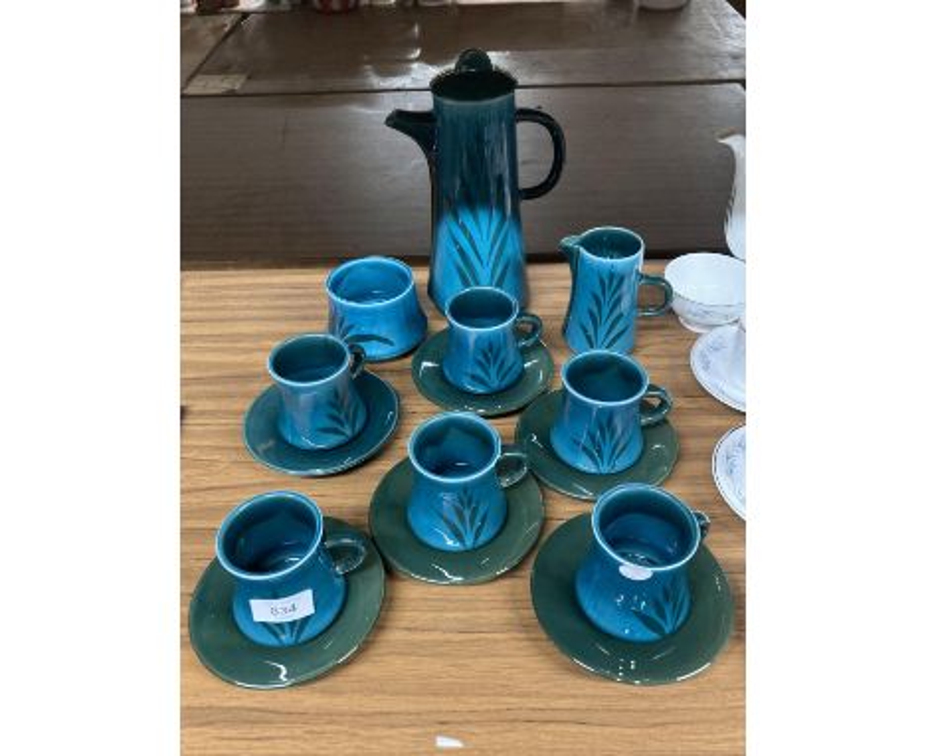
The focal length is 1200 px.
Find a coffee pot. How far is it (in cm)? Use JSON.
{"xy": [477, 177], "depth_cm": 109.9}
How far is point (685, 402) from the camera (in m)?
1.106
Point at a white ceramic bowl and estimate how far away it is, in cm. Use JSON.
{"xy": [707, 289], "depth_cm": 124.1}
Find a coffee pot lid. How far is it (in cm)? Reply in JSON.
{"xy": [473, 78], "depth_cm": 108.4}
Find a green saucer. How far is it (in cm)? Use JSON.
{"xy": [614, 650], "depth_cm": 89.5}
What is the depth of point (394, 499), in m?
0.999
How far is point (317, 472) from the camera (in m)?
1.031
